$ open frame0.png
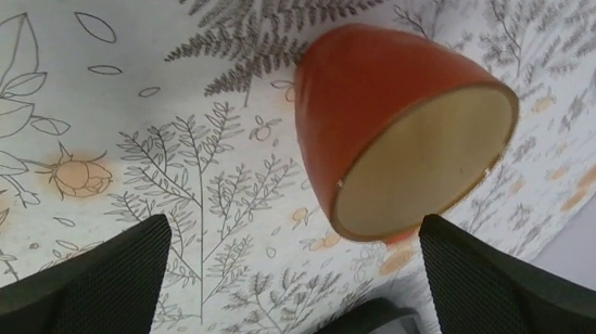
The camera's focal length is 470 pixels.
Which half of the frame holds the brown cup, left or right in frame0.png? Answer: Right
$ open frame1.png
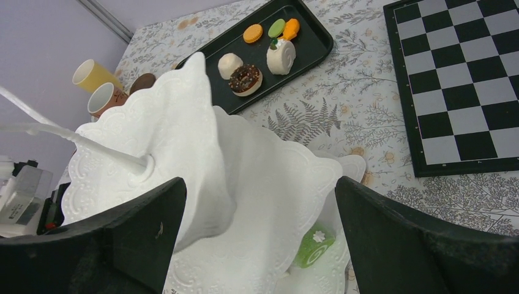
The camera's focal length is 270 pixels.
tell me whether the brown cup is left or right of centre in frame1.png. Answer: Left
